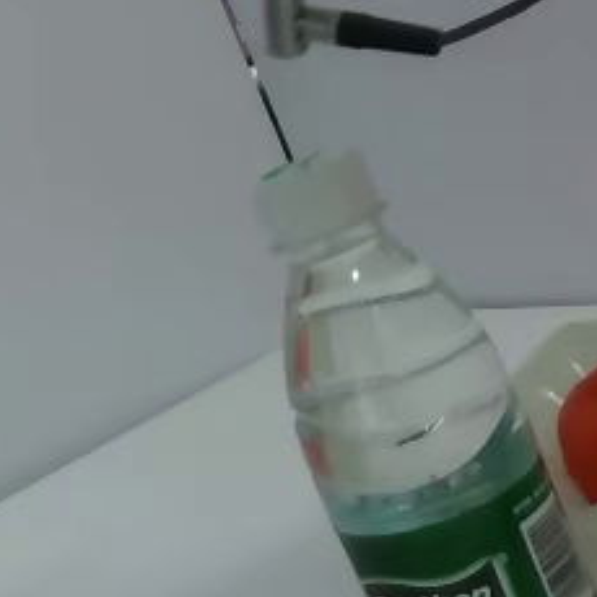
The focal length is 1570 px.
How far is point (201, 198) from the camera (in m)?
1.046
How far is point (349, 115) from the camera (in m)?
0.976
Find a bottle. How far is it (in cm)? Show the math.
Pixel: (419, 450)
Endpoints: (330, 512), (533, 431)
Size in pixels = sqrt((533 - 330)^2 + (512 - 431)^2) = 219 px
Real size: about 5.8 cm
Distance from the camera = focal length * real size / size in pixels = 1570 * 5.8 / 219 = 41.6 cm
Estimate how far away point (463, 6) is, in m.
0.829
